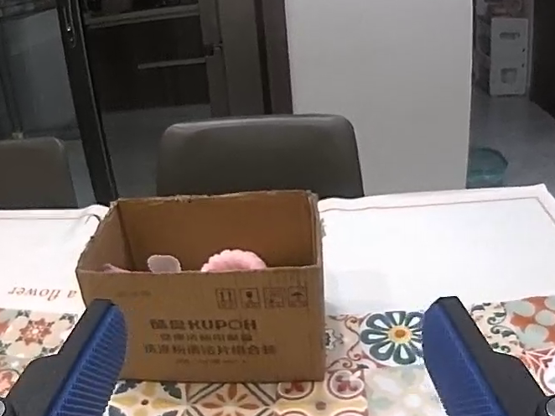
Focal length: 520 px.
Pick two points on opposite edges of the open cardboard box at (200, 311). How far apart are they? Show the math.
True size ≈ 20.7 cm
Opposite edges: (197, 195), (203, 383)
Size in the image = √((203 − 197)² + (383 − 195)²) = 188 px
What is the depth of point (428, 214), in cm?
79.3
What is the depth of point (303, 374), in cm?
49.5
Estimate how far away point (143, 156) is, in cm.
303.3
